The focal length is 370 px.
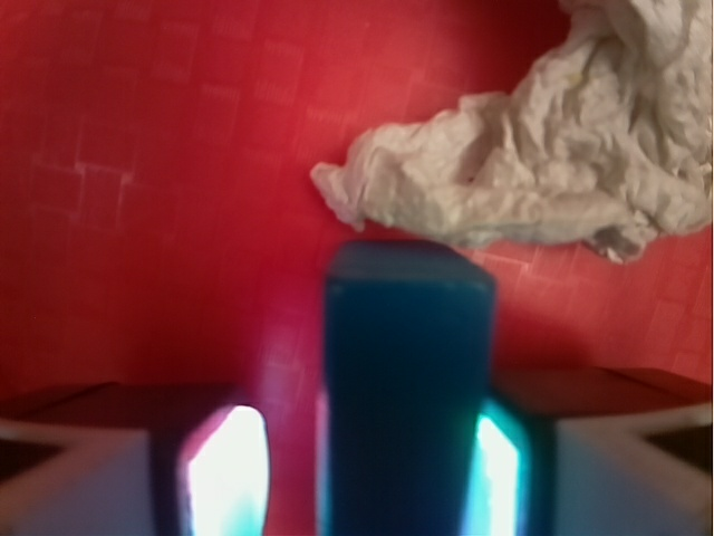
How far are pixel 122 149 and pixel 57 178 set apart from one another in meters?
0.012

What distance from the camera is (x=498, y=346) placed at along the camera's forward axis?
6.2cm

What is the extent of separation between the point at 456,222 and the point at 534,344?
34 millimetres

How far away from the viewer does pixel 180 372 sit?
0.062 metres

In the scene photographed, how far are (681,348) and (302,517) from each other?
0.078 metres

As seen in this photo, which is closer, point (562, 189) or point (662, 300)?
point (562, 189)

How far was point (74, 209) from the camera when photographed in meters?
0.057

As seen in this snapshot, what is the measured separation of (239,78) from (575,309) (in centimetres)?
6.6

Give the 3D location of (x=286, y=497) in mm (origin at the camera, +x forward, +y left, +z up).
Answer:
(66, 10, -41)

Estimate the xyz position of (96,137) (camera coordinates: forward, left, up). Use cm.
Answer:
(5.5, 3.8, 2.1)

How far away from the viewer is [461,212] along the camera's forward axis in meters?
0.040

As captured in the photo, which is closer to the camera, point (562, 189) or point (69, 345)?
point (562, 189)

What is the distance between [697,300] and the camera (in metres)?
0.061

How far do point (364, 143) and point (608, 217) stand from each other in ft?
0.093

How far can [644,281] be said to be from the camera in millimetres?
60

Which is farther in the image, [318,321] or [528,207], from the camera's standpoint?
[318,321]

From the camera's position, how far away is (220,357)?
61 millimetres

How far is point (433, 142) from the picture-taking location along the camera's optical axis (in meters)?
0.045

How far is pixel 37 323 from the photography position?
0.196ft

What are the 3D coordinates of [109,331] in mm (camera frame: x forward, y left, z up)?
(60, 39, -10)

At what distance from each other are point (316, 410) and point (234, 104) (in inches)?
2.01
